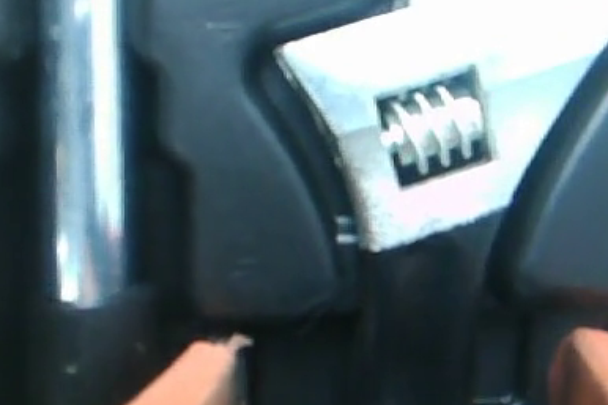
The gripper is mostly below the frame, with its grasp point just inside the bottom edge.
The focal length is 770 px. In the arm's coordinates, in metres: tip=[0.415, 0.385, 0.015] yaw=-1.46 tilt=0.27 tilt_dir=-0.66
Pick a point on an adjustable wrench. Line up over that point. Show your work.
Adjustable wrench: at (435, 98)
Where the gripper would land: (409, 390)
Gap right in the image ≈ 0.002 m
Gap up in the image ≈ 0.045 m
Image right, in the arm's axes = (cos(yaw), sin(yaw)) = (cos(-1.46), sin(-1.46)) = (0.111, -0.994)
Image up, in the arm's axes = (-sin(yaw), cos(yaw)) = (0.994, 0.111)
Move = gap right × image right + gap up × image up = 0.002 × (0.111, -0.994) + 0.045 × (0.994, 0.111) = (0.045, 0.003) m
Target = tip + move = (0.415, 0.385) + (0.045, 0.003) = (0.460, 0.388) m
Length of the move = √(0.045² + 0.003²) = 0.045 m
Already lined up (within 0.02 m)? 0.045 ≥ 0.02, so no
